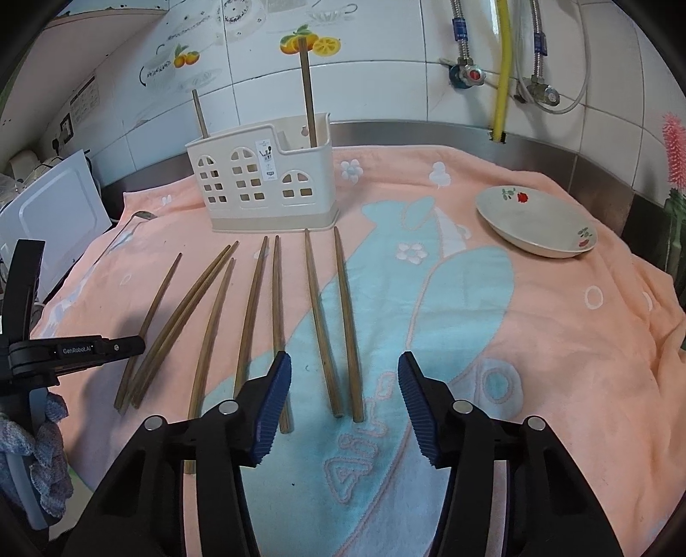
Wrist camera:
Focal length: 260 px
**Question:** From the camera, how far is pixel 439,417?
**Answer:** About 7.4 centimeters

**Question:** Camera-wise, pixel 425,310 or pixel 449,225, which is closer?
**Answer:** Pixel 425,310

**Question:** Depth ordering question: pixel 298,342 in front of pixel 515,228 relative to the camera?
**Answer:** Yes

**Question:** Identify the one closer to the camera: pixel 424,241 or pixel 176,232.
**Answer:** Pixel 424,241

